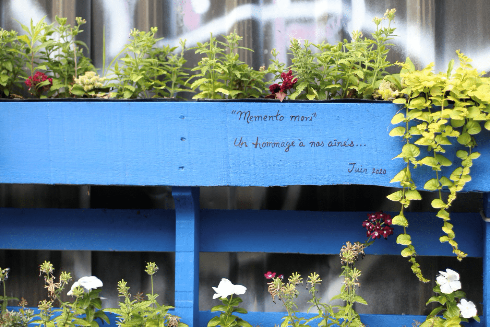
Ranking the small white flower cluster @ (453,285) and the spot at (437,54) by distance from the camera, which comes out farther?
the spot at (437,54)
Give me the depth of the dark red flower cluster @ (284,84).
82.0 centimeters
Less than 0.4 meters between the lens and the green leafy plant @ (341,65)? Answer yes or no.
no
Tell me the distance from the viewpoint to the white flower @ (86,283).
81.4 centimeters
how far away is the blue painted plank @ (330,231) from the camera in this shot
89.4 centimeters
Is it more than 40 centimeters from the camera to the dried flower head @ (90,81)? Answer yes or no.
yes
